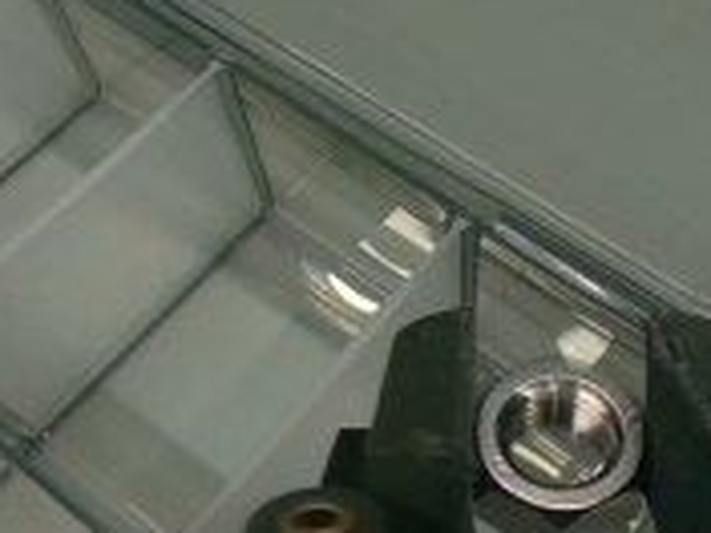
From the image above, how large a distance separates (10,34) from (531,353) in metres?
0.112

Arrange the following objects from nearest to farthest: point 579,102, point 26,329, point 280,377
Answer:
point 26,329 < point 280,377 < point 579,102

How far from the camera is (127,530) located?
15.0 cm

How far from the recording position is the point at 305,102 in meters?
0.142

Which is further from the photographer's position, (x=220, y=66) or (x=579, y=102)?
(x=579, y=102)

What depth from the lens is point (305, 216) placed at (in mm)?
178

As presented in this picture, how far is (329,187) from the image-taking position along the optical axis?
0.180 m

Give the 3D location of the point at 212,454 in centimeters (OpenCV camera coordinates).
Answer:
(-2.4, 3.3, 15.6)

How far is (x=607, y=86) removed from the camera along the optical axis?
18.5 cm

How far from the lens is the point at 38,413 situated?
0.512 ft

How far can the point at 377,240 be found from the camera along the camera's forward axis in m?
0.174

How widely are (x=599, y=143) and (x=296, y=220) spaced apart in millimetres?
63

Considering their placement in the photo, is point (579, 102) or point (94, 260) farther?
point (579, 102)

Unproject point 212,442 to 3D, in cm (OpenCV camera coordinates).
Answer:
(-2.4, 3.1, 15.7)

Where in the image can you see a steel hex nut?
(559, 450)

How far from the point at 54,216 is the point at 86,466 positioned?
48mm

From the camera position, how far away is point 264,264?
17.4cm

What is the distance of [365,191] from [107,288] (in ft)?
0.176
